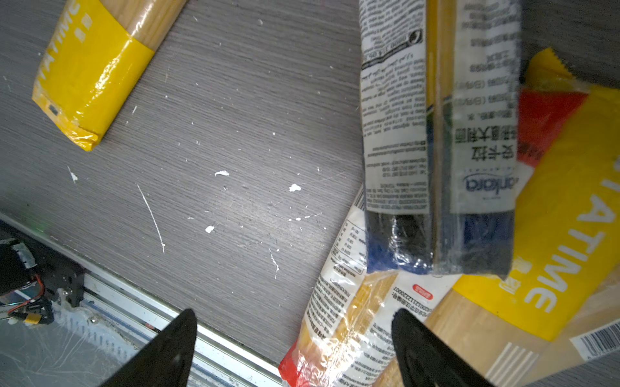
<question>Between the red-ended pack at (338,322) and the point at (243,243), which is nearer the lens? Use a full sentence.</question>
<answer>Weighing the point at (243,243) against the red-ended pack at (338,322) for camera distance, the nearer is the red-ended pack at (338,322).</answer>
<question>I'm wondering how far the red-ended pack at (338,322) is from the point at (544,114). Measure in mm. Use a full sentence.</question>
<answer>The Euclidean distance from the point at (544,114) to the red-ended pack at (338,322) measures 175 mm.</answer>
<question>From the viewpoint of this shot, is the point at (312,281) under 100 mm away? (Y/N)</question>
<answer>N</answer>
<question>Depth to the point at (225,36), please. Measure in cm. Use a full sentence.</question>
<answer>The point at (225,36) sits 18.7 cm from the camera.</answer>
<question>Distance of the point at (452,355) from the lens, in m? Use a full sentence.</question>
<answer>The z-distance from the camera to the point at (452,355) is 0.065 m.</answer>
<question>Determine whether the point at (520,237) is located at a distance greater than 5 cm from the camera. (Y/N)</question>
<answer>Y</answer>
